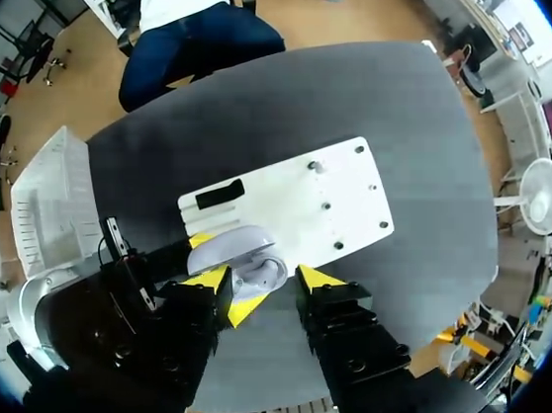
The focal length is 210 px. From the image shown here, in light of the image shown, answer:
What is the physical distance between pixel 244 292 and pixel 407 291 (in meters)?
0.34

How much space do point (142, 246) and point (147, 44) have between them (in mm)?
740

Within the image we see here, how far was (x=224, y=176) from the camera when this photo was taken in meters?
0.29

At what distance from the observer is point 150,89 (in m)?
0.55

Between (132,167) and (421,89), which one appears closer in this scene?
(132,167)

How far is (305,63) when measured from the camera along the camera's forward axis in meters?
0.30

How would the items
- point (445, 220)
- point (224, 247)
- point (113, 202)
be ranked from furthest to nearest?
1. point (445, 220)
2. point (113, 202)
3. point (224, 247)

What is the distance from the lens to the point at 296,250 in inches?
11.43

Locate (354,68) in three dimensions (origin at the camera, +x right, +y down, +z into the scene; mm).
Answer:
(147, -250, 303)

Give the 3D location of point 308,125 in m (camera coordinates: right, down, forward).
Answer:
(0.049, -0.121, 0.298)

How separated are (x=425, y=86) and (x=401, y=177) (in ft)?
0.79

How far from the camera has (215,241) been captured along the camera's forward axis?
10.0cm

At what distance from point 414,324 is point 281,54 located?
0.58 metres

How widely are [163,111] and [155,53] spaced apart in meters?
0.51

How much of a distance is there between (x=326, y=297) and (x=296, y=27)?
5.409ft

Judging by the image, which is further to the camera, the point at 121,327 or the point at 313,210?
the point at 313,210

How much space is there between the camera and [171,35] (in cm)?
51.3

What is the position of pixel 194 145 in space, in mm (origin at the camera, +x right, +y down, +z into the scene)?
(-123, -91, 291)

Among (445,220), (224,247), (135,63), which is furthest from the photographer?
(135,63)

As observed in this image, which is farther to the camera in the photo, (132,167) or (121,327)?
(132,167)

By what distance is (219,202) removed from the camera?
266mm

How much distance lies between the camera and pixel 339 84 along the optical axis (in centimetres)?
30.1

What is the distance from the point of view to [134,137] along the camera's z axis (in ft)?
0.94
